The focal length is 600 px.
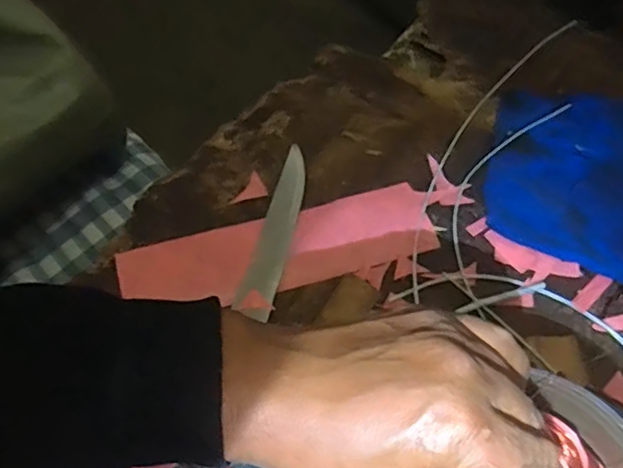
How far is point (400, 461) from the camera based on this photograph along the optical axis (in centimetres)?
22.6

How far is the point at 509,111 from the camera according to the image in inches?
24.20

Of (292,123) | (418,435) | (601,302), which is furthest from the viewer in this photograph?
(292,123)

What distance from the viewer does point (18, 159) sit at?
62.2 centimetres

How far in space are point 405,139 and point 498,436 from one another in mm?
405

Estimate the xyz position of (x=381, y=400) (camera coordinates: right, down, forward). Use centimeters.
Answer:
(2.7, 6.4, 23.2)

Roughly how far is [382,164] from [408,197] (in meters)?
0.044

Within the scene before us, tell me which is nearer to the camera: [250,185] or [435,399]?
[435,399]

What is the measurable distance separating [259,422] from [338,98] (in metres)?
0.434

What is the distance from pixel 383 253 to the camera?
1.717ft

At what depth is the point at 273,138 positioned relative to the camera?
578 mm

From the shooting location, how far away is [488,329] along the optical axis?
0.284 metres

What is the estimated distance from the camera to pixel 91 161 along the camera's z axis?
2.441ft

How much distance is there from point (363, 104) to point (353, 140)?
0.170ft

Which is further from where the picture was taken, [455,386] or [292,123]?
[292,123]

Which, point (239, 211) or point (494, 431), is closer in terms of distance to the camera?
point (494, 431)

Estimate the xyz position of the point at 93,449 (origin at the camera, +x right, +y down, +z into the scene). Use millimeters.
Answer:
(-106, 104, 293)

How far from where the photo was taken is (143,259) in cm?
49.9

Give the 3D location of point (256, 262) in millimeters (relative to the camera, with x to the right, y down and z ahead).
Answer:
(-46, 24, 505)

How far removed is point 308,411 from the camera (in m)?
0.237

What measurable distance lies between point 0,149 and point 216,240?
0.882 feet

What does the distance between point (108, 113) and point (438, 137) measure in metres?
0.382

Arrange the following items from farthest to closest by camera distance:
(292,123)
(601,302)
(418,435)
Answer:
(292,123)
(601,302)
(418,435)
